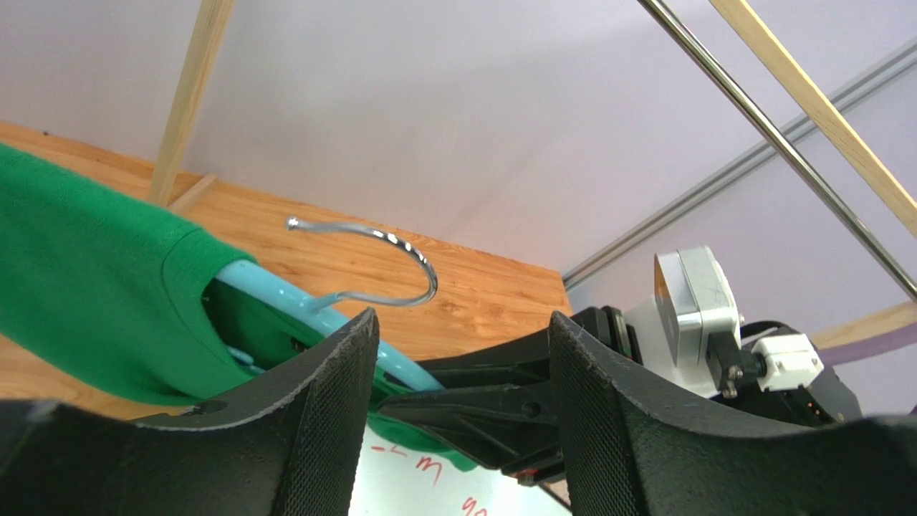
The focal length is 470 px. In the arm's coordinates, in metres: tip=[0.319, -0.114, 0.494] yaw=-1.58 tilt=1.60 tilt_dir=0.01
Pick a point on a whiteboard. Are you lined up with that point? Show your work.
Whiteboard: pixel (409, 484)
Where the gripper would land if lowered straight down: below the picture
Offset right in the picture ~ 0.172 m
Offset up in the picture ~ 0.059 m
Picture right, in the arm's axes = (cos(yaw), sin(yaw)) = (cos(-1.58), sin(-1.58)) = (-0.009, -1.000)
Picture up, in the arm's axes = (-sin(yaw), cos(yaw)) = (1.000, -0.009)
Move = offset right * picture right + offset up * picture up = 0.172 * (-0.009, -1.000) + 0.059 * (1.000, -0.009) = (0.057, -0.173) m
New position = tip + move = (0.319, -0.114) + (0.057, -0.173) = (0.376, -0.287) m
Length of the move = sqrt(0.057**2 + (-0.173)**2) = 0.182 m
Lined up (within 0.02 m)? 0.182 >= 0.02, so no
